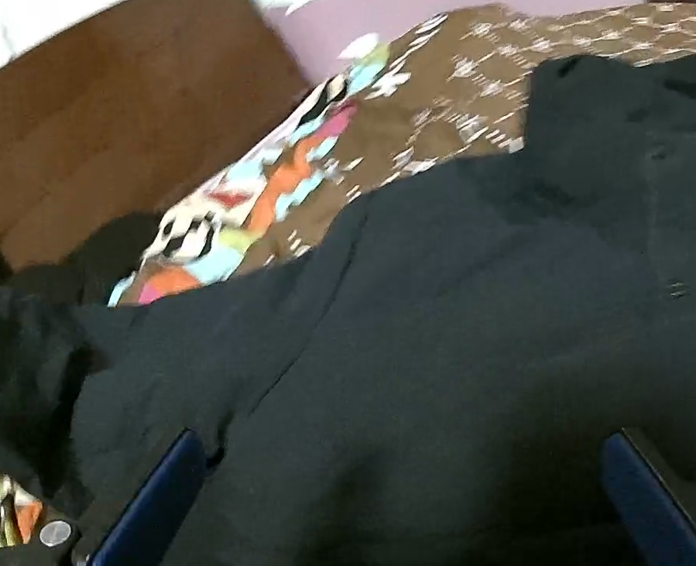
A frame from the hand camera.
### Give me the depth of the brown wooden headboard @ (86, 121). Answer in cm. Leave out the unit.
83.3

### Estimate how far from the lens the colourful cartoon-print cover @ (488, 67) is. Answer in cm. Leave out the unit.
62.4

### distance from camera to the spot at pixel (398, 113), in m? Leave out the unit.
0.629

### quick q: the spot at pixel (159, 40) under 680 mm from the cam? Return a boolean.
False

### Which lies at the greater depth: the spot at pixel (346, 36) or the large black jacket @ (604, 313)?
spot at pixel (346, 36)

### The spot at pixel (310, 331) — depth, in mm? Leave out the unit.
256

